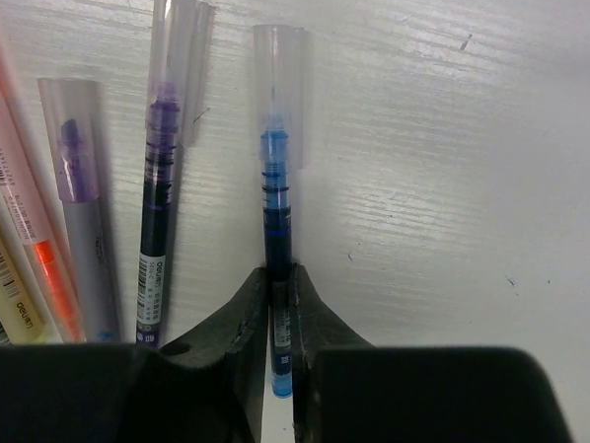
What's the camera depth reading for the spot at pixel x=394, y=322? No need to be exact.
156 millimetres.

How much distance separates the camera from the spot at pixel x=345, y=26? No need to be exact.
117 millimetres.

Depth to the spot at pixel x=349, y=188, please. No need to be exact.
136 millimetres.

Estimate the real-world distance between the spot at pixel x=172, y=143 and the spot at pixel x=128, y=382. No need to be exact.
102 millimetres.

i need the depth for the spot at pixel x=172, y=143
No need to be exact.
125 millimetres.

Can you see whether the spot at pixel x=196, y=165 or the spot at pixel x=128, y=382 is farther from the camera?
The spot at pixel x=196, y=165.

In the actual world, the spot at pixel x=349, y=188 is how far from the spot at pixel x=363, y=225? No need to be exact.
15 millimetres.

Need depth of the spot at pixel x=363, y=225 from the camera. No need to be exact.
141 millimetres.

